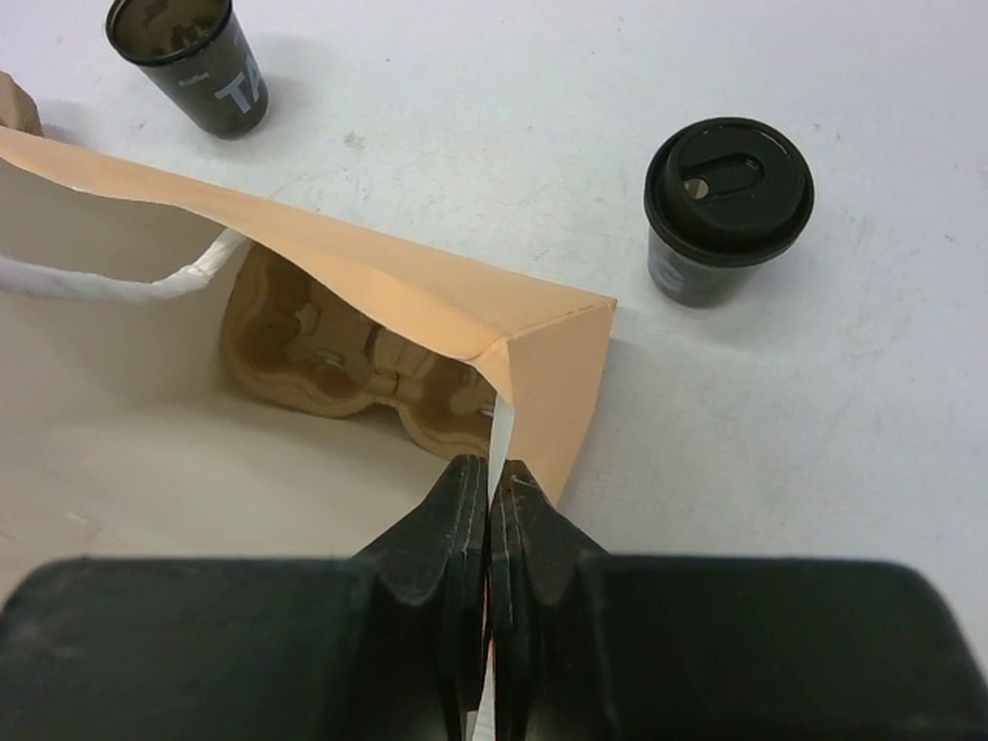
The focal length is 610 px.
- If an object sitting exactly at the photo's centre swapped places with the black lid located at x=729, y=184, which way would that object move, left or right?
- right
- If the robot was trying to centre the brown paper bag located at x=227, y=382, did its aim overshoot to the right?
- yes
